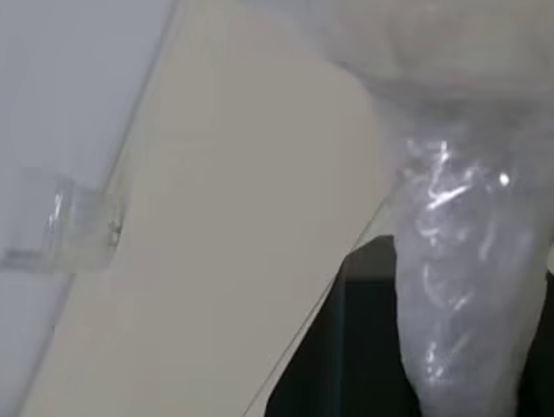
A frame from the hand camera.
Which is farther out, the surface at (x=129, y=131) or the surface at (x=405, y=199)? the surface at (x=129, y=131)
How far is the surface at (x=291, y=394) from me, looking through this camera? 63 millimeters
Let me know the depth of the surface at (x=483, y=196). 53 millimeters
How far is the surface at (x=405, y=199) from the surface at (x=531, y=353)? 22 millimeters
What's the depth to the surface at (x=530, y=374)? 61 millimeters
